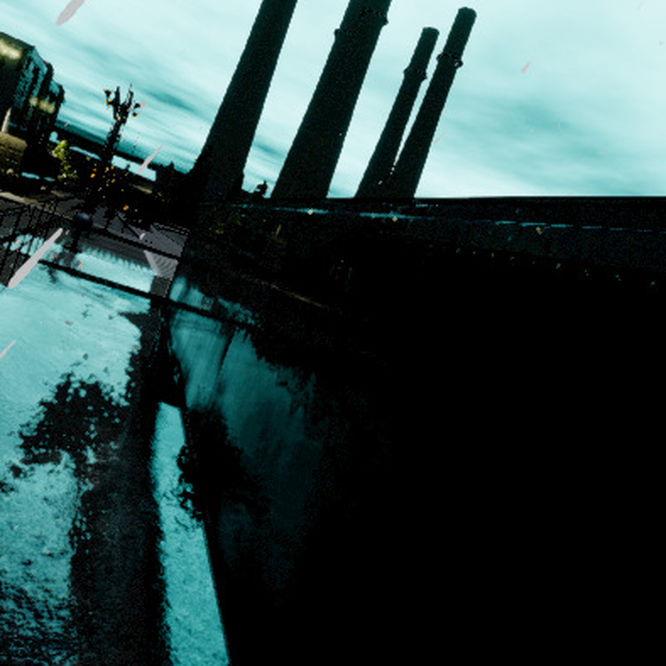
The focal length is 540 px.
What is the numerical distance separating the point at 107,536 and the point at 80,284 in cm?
1370

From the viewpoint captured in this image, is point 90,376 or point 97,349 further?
point 97,349

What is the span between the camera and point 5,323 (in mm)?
10150

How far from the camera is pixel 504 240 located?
215 centimetres

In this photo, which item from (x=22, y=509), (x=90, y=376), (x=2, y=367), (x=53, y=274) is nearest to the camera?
(x=22, y=509)

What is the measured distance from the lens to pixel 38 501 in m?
5.96

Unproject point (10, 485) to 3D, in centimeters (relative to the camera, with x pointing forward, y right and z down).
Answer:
(587, -354, 165)

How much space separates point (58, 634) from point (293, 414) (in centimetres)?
287

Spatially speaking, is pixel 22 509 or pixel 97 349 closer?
pixel 22 509

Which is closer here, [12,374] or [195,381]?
[195,381]

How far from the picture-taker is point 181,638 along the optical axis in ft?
16.4

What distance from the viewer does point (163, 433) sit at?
9.01 meters

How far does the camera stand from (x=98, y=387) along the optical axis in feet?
32.1

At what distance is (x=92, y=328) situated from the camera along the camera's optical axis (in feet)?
43.9

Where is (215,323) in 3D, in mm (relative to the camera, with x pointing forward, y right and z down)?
(6616, -1471, -137)

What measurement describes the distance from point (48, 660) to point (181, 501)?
3010 millimetres

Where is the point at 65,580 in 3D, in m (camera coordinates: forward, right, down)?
(5.04, -2.48, 2.25)

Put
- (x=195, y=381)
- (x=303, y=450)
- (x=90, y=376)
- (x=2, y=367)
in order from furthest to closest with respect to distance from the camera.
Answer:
(x=90, y=376) > (x=2, y=367) > (x=195, y=381) > (x=303, y=450)

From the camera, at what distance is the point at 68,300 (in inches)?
562

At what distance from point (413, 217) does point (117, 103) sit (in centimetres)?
3686

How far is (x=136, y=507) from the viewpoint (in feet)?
21.7

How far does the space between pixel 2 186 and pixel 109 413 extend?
141 ft

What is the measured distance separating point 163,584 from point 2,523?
5.53ft
